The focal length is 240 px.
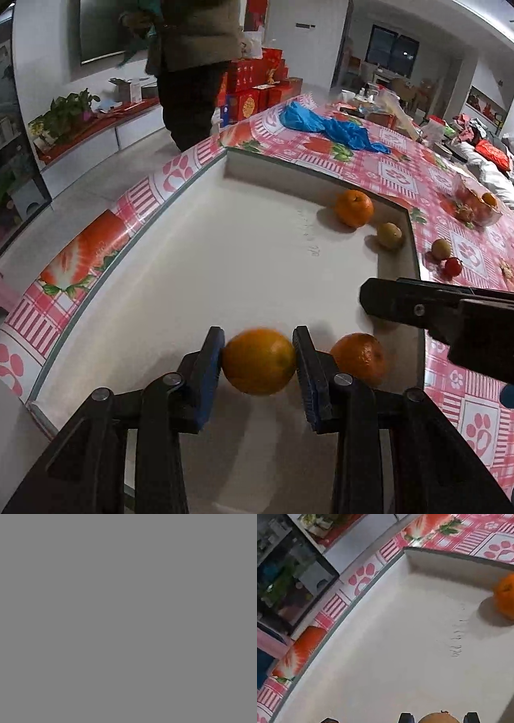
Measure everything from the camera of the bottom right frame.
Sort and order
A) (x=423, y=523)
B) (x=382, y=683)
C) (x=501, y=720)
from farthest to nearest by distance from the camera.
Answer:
(x=423, y=523) → (x=382, y=683) → (x=501, y=720)

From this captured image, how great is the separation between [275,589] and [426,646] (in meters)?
1.371

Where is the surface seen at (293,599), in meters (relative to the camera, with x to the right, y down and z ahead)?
(-0.580, -0.132, 1.444)

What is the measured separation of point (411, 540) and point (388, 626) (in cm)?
13.2

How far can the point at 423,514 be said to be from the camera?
314 millimetres

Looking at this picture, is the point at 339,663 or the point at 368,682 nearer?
the point at 368,682

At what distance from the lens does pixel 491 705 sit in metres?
0.154

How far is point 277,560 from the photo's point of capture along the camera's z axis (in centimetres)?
133.7

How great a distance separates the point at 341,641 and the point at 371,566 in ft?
0.334

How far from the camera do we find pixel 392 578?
289 mm

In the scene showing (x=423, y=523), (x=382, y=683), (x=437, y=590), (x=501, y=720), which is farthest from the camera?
(x=423, y=523)

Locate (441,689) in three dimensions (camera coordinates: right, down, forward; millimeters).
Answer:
(44, 57, 184)

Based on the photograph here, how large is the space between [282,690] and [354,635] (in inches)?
4.73

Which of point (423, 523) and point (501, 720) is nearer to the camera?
point (501, 720)

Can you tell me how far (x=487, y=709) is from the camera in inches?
6.08

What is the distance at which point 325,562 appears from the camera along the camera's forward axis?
1471 millimetres

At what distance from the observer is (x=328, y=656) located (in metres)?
0.263

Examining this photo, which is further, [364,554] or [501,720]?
[364,554]

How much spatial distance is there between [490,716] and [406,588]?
178mm

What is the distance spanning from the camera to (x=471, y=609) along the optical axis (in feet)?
0.712

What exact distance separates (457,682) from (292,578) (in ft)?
4.661

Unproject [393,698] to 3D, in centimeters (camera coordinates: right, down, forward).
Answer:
(0.6, 6.9, 20.4)

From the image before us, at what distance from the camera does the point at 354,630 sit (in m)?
0.277
